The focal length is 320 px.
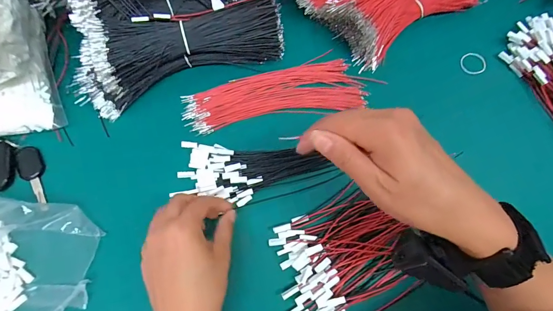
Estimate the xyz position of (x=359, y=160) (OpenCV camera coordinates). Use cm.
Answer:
(5.8, 0.4, 22.8)

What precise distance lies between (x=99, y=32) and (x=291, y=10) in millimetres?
237

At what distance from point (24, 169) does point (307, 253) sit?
1.129 feet

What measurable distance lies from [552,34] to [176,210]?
1.704ft

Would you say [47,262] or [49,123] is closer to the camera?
[47,262]

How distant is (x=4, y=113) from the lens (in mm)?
377

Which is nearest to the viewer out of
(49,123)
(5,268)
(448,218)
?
(448,218)

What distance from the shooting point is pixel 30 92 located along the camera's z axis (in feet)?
1.256

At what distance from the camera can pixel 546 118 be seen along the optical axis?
427mm

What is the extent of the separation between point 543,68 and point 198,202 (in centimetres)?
46.9

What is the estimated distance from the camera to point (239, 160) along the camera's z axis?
1.288ft

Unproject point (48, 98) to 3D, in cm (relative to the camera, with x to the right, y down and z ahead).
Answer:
(-27.7, -7.0, 39.6)

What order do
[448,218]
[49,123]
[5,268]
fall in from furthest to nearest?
[49,123] → [5,268] → [448,218]

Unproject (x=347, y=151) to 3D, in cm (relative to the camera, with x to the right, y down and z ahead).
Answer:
(5.1, -0.3, 23.1)

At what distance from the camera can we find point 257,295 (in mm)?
354

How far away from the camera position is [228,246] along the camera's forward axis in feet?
1.001

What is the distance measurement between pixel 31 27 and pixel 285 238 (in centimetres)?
40.2

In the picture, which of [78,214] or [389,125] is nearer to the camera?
[389,125]

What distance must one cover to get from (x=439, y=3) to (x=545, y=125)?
0.215 meters

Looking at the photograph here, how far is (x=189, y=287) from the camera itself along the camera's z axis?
0.263 meters

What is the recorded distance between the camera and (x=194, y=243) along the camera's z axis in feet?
0.908

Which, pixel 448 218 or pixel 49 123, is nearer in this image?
pixel 448 218

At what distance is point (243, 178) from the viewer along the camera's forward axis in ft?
1.257
